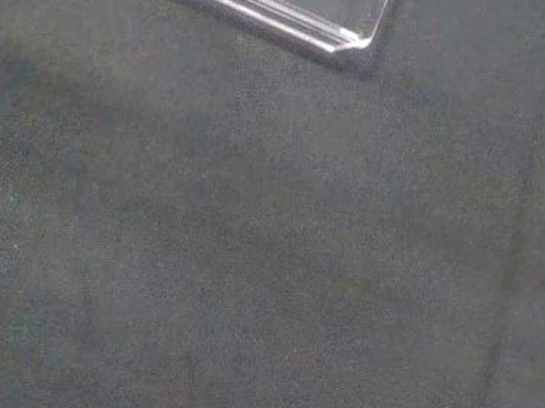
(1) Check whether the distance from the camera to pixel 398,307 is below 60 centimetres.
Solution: Yes
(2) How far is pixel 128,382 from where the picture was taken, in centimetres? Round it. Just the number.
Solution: 25
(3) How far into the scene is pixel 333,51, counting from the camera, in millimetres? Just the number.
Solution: 330
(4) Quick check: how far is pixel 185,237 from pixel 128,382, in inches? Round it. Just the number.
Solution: 2
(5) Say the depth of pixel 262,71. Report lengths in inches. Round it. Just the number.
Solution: 12
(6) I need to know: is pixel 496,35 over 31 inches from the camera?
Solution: No
